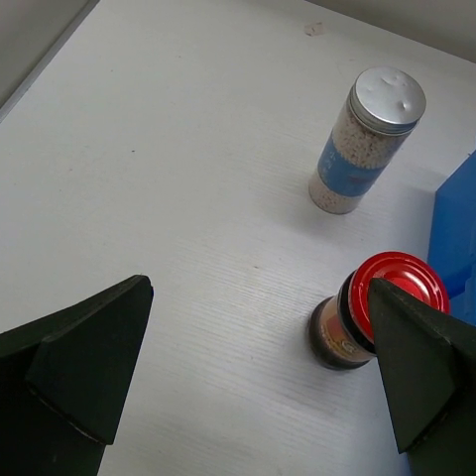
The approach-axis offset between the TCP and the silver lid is 0.186 meters.
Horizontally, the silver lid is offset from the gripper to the right.
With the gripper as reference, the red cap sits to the right.
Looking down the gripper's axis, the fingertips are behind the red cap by 0.065 meters.
